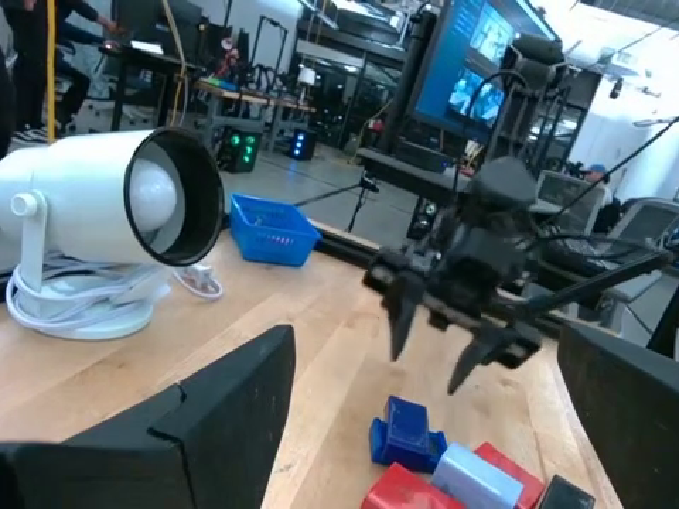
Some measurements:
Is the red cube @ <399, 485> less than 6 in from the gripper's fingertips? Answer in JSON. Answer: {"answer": false}
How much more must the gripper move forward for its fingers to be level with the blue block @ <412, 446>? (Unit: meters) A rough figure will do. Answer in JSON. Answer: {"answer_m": 0.17}
